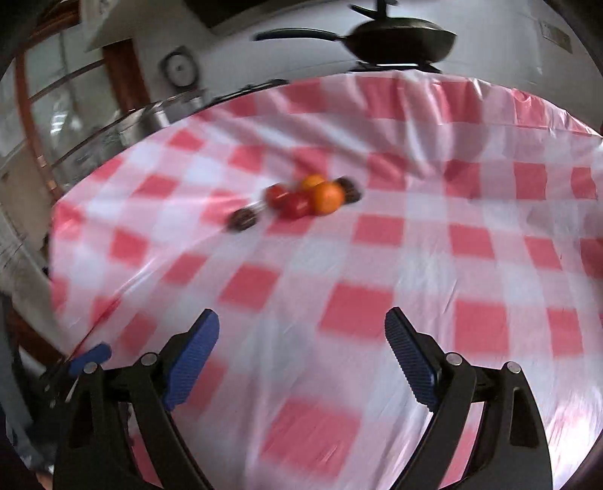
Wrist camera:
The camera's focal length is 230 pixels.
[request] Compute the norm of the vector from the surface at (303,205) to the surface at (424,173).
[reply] ~17.5 cm.
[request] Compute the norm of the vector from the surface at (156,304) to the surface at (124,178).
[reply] ~19.5 cm.
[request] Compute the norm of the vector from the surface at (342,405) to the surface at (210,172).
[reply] ~34.2 cm.
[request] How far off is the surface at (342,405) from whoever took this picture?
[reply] ~13.3 cm.
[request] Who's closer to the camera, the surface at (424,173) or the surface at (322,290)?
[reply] The surface at (322,290).
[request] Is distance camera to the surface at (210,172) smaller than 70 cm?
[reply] Yes.
